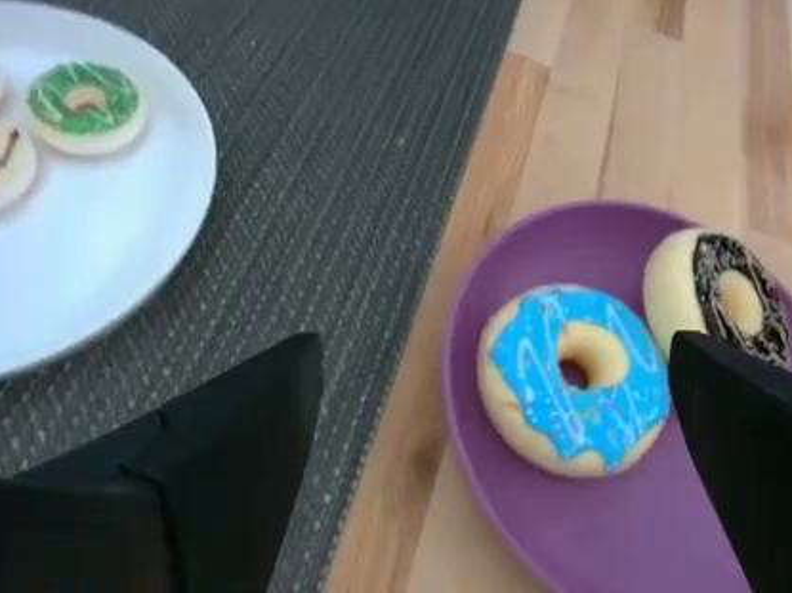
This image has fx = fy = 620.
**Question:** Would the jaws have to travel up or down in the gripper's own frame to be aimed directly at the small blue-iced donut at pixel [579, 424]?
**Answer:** You'd move down.

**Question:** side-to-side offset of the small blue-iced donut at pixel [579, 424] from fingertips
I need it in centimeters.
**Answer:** 4.1 centimeters to the right or so.

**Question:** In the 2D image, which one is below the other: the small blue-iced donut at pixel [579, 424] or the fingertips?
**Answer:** In the 2D image, the small blue-iced donut at pixel [579, 424] is below the fingertips.

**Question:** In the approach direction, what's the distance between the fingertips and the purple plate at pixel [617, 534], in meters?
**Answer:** Approx. 0.099 meters.

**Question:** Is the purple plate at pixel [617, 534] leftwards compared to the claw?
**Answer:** no

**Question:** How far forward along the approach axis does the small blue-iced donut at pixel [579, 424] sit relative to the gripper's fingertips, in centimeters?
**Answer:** 10.6 centimeters or so.

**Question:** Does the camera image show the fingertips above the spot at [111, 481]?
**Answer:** Yes.

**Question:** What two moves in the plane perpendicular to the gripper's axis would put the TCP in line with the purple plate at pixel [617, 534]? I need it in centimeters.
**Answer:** It's 5.9 centimeters to the right and 13.5 centimeters down.

